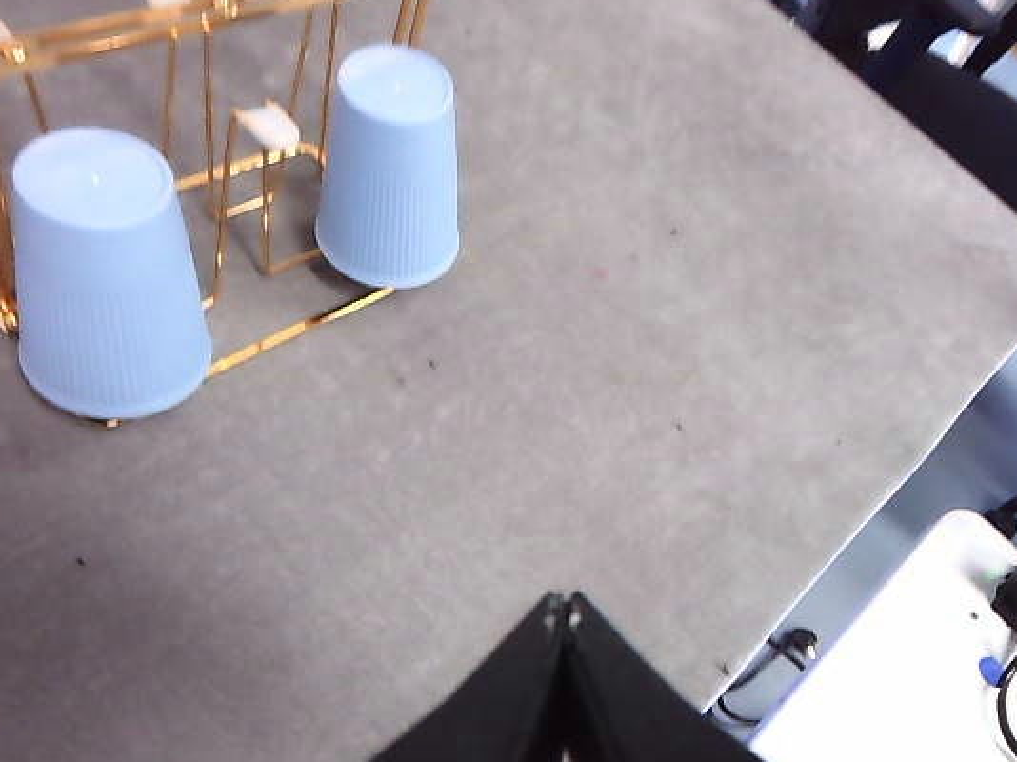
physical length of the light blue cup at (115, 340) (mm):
129
